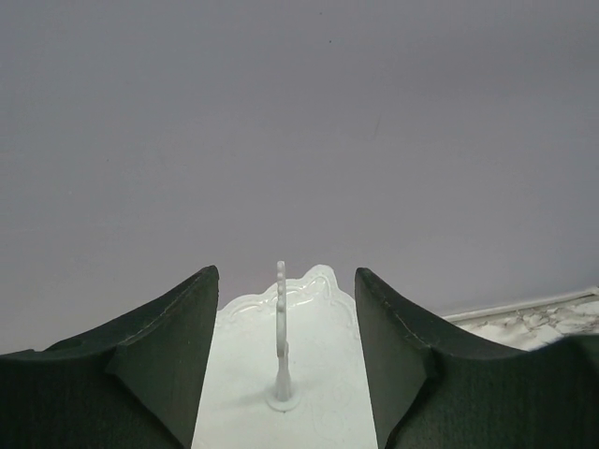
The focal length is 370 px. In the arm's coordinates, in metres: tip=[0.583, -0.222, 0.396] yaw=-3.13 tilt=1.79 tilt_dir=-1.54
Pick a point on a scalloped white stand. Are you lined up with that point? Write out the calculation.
Scalloped white stand: at (331, 416)
Going straight down, the gripper lands at: (275, 412)
Error right in the image ≈ 0.033 m
Error up in the image ≈ -0.001 m
Image right, in the arm's axes = (cos(yaw), sin(yaw)) = (cos(-3.13), sin(-3.13)) = (-1.000, -0.012)
Image up, in the arm's axes = (-sin(yaw), cos(yaw)) = (0.012, -1.000)
Move = error right * image right + error up * image up = 0.033 * (-1.000, -0.012) + (-0.001) * (0.012, -1.000) = (-0.033, 0.001) m
Target = tip + move = (0.583, -0.222) + (-0.033, 0.001) = (0.550, -0.221) m
Length of the move = sqrt((-0.033)^2 + 0.001^2) = 0.033 m
Lined up (within 0.02 m)? 0.033 >= 0.02, so no
